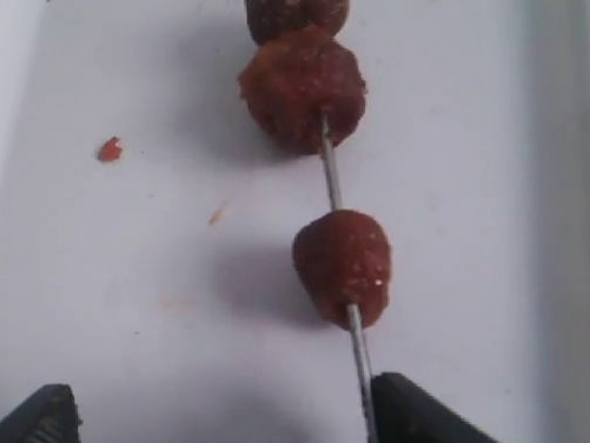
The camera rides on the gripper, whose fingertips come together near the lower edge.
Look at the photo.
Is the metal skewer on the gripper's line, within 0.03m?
nope

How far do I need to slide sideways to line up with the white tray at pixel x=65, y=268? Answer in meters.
I'd say 0.046m left.

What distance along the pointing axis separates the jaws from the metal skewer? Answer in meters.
0.044m along the approach axis.

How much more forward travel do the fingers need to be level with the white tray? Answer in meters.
The white tray is 0.064m ahead.

